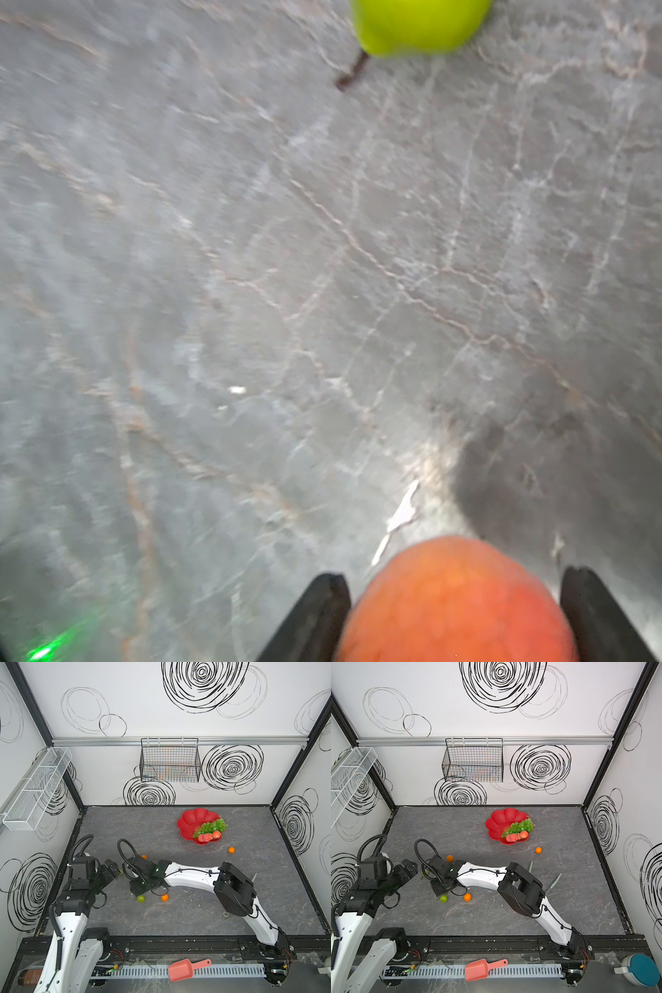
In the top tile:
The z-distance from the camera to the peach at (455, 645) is 7.0 cm.
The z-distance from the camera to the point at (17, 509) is 21.8 cm.
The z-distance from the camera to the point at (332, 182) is 13.7 cm.
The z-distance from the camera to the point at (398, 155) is 12.6 cm.
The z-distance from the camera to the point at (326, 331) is 14.1 cm.
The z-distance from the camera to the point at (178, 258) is 16.9 cm.
